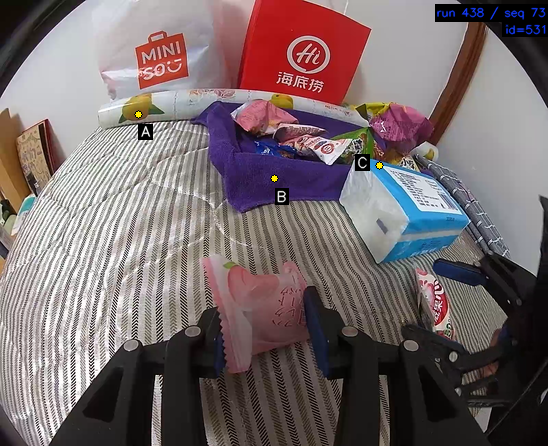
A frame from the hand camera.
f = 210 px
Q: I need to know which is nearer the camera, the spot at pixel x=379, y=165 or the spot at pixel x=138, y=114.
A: spot at pixel x=379, y=165
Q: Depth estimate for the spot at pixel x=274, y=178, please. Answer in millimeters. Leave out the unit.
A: 177
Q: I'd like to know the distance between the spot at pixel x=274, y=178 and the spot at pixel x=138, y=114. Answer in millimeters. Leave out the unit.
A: 280
